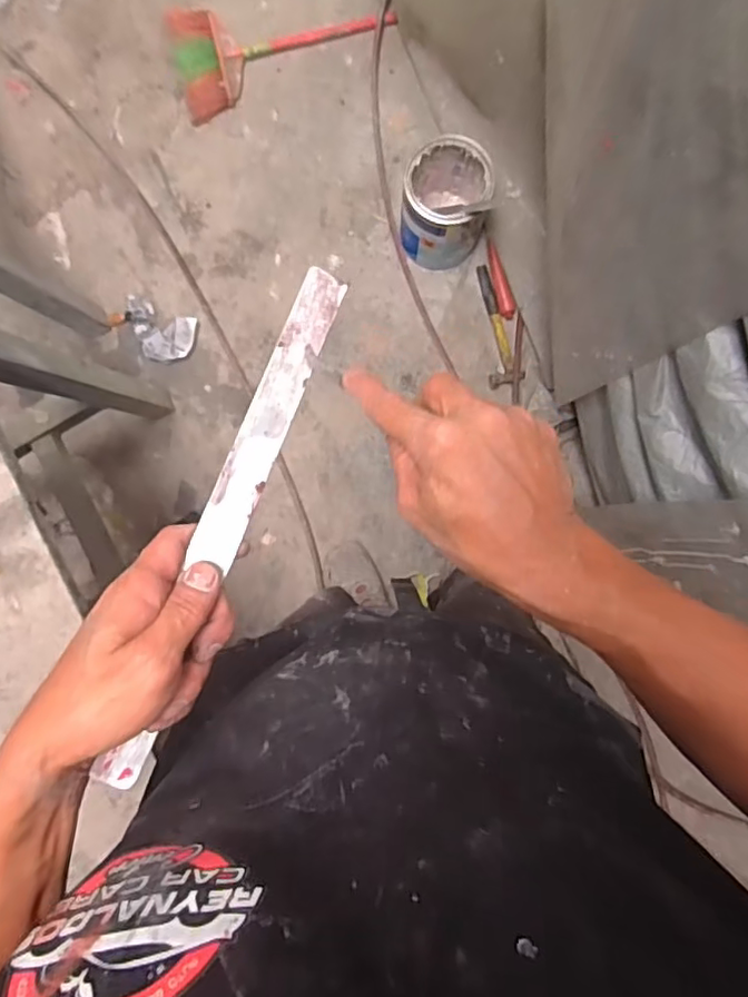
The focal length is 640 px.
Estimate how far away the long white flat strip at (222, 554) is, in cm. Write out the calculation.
Endpoints: (330, 275), (110, 787)
Actual span ≈ 31.0 cm
Span in the image = sqrt((330 - 110)^2 + (787 - 275)^2) = 557 px
Distance from the camera = focal length * actual span / span in the image = 640 * 31.0 / 557 = 35.6 cm
